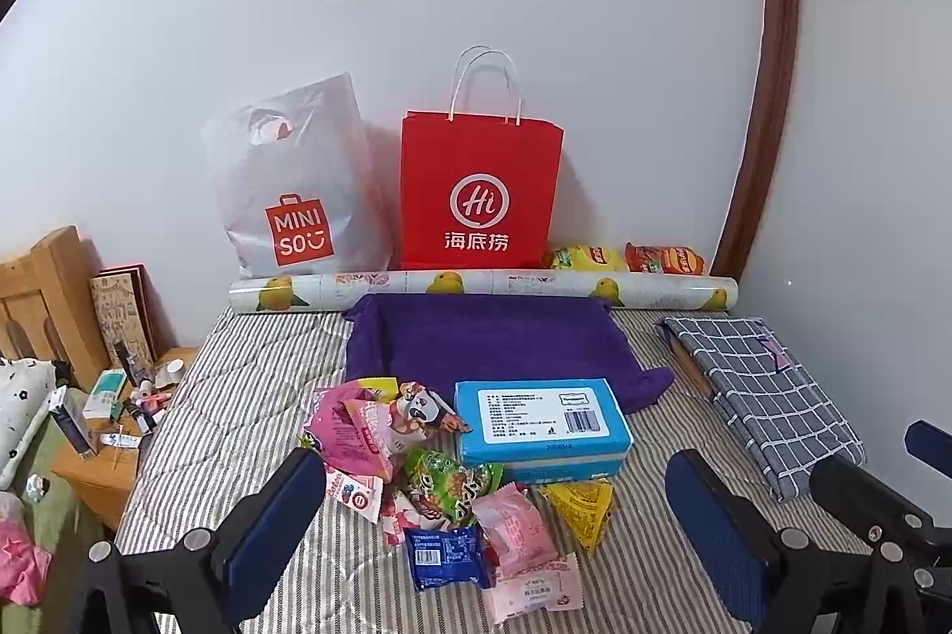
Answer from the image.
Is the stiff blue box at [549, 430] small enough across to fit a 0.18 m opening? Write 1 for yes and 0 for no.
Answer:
1
